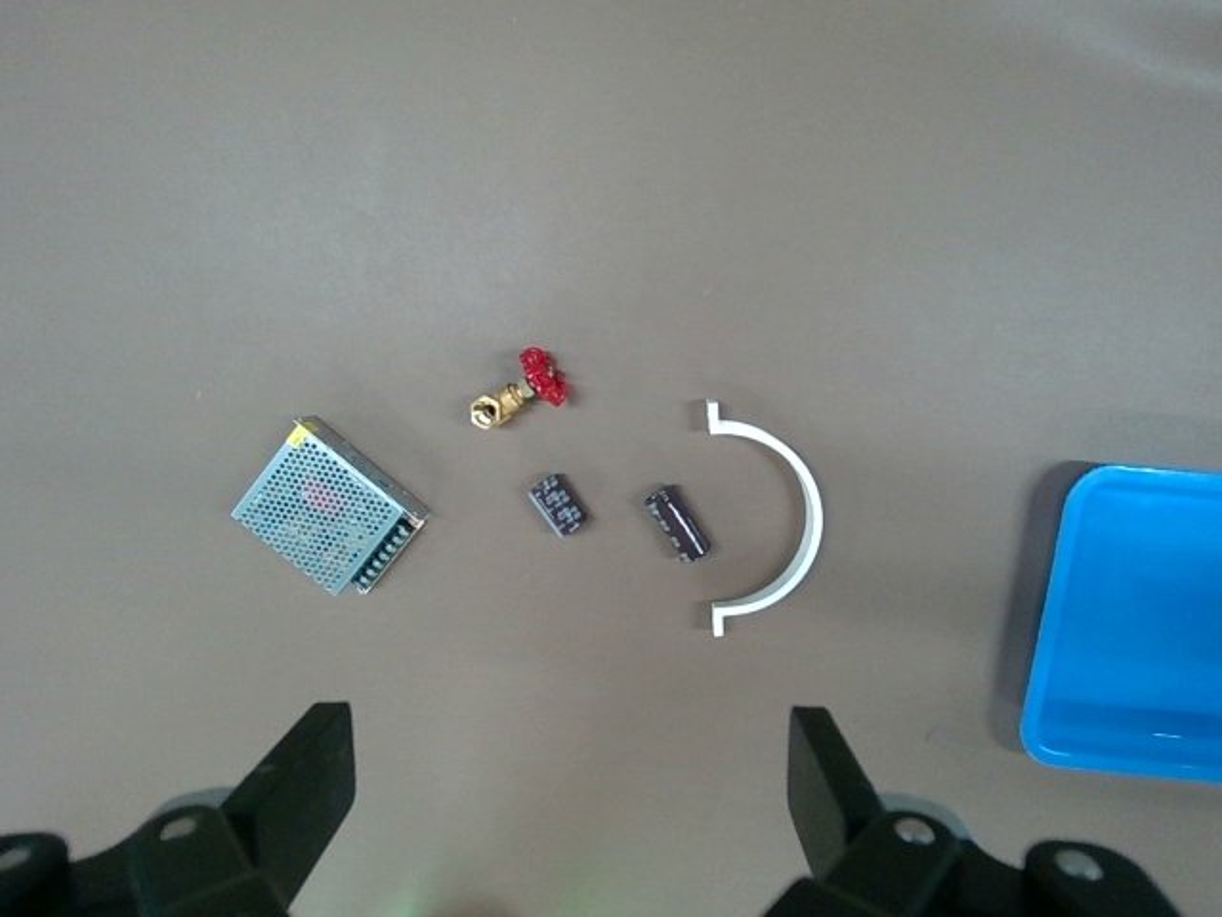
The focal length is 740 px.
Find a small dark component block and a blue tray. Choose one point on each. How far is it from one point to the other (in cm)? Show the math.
Small dark component block: at (663, 505), depth ≈ 60.5 cm
Blue tray: at (1127, 669), depth ≈ 64.4 cm
Offset across the image ≈ 43.6 cm
Depth offset = 64.4 − 60.5 = 3.9 cm
Distance = √(offset across the image² + depth offset²) = √(43.6² + 3.9²) = 43.8 cm
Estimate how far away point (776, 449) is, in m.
0.603
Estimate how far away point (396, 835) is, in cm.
69.1
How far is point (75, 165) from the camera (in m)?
0.595
